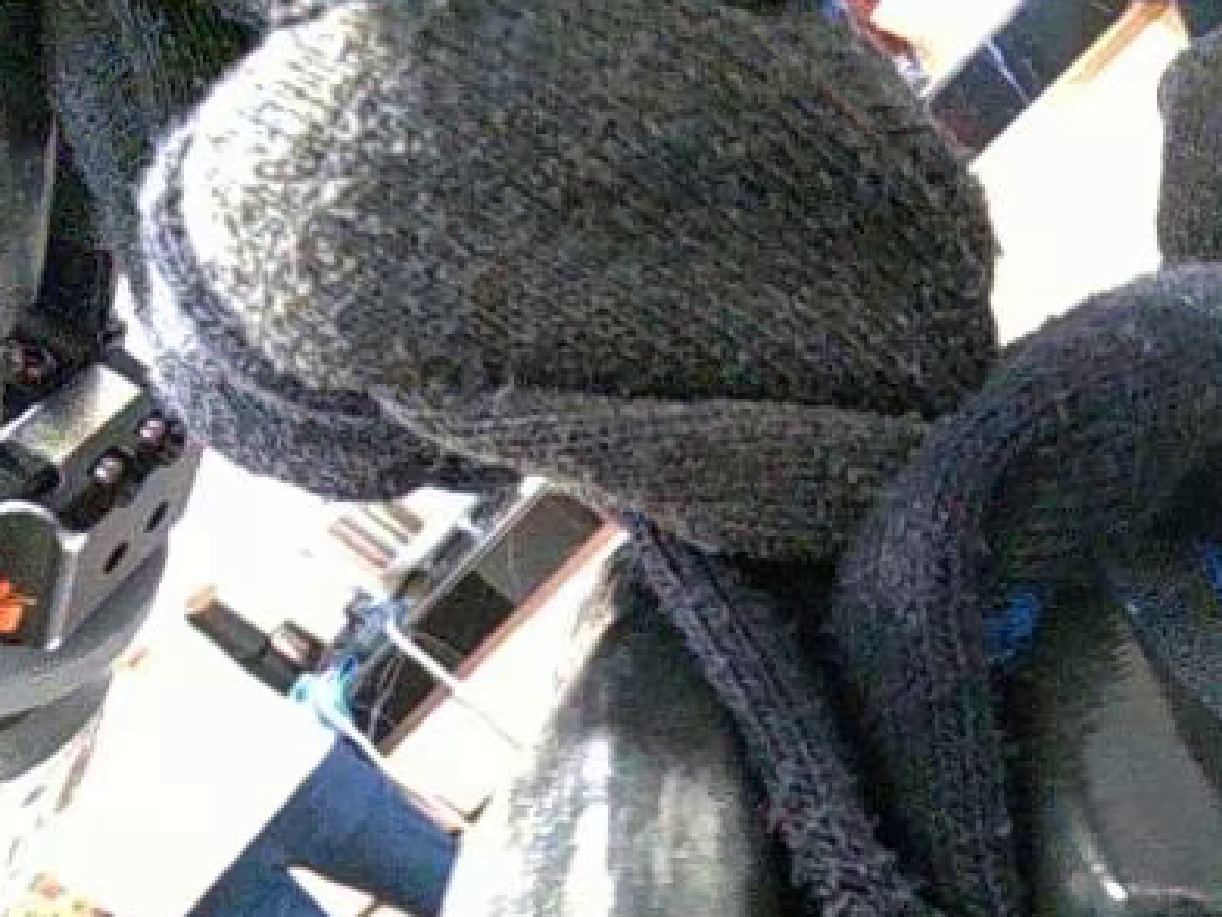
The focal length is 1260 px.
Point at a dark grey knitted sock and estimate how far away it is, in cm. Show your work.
Position in the image: (678, 288)
Edge pixels: (221, 84), (985, 363)
Size in pixels = √((985 − 221)² + (363 − 84)²) = 813 px
Physical size ≈ 4.2 cm
Depth = focal length × physical size ÷ size in pixels = 1260 × 4.2 ÷ 813 = 6.5 cm
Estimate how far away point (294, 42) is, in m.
0.06
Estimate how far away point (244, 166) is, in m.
0.06
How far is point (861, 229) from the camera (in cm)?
6.4
